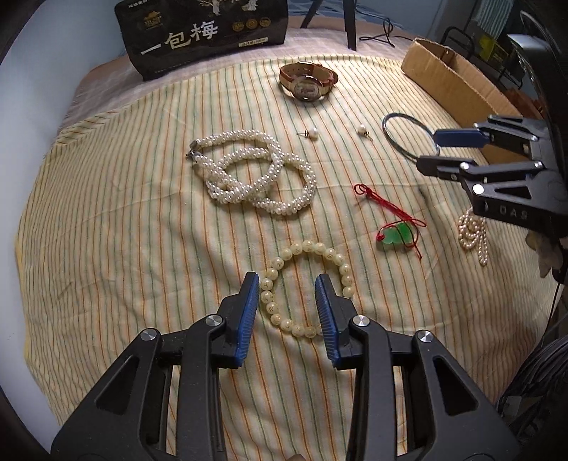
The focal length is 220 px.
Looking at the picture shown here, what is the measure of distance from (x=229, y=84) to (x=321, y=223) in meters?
0.19

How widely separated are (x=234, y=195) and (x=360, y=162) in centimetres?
10.5

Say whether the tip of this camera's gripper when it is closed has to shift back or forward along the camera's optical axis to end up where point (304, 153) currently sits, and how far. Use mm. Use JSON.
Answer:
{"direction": "forward", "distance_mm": 40}

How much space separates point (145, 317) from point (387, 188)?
0.21m

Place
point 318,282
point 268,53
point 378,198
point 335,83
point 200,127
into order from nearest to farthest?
point 318,282 < point 378,198 < point 200,127 < point 335,83 < point 268,53

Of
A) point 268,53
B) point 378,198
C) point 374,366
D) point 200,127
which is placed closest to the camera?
point 374,366

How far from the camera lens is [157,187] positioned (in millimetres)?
153

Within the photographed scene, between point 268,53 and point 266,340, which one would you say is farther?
point 268,53

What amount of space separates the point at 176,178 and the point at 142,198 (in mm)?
33

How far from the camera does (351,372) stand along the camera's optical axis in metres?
0.11

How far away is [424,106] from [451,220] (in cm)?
16.5

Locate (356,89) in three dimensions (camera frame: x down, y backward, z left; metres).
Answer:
(-0.156, -0.210, -0.084)

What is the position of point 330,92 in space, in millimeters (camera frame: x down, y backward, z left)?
(-146, -207, -50)

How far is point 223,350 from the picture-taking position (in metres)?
0.06

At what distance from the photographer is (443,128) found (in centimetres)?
19.7

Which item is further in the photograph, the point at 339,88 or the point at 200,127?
the point at 339,88

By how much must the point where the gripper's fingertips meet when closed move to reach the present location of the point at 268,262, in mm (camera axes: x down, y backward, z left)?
(-10, -8, 10)

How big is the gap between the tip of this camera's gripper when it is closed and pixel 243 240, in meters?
0.04

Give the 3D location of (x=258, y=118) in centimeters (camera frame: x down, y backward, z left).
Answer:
(-9.8, -18.6, 2.4)

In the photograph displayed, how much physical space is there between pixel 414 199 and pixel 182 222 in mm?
183

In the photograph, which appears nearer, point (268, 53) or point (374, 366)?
point (374, 366)

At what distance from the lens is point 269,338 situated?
0.400ft

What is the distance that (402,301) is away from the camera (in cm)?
13.1

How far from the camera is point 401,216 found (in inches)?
6.01

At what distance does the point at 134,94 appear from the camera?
0.690 ft

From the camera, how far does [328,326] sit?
0.08m

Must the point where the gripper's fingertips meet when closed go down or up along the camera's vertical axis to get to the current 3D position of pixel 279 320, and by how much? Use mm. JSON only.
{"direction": "down", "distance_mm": 25}
